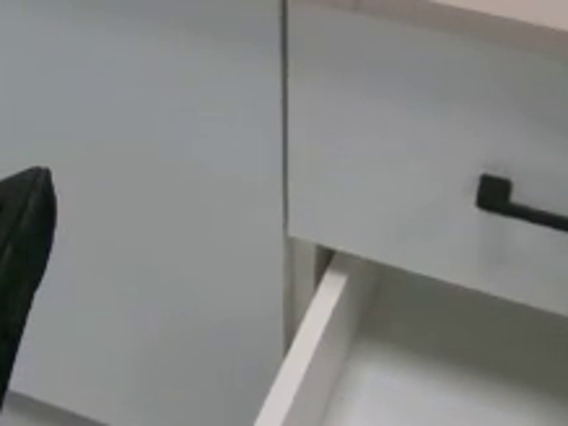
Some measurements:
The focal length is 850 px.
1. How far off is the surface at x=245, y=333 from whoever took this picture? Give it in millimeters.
Around 750mm
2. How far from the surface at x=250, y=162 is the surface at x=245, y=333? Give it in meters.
Around 0.205m
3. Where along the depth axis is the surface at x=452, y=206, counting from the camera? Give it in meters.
Around 0.565m
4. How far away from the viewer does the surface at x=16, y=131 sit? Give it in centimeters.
Around 67.7cm
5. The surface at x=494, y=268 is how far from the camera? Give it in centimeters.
Around 59.0cm
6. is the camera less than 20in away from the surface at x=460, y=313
No
